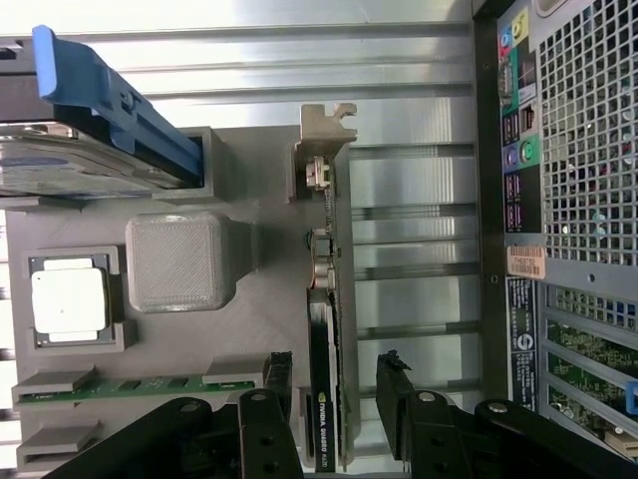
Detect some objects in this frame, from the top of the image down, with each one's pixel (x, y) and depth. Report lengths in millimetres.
hard drive: [71, 127], 103 mm
gray plastic box: [177, 261], 109 mm
green RAM stick: [97, 388], 233 mm

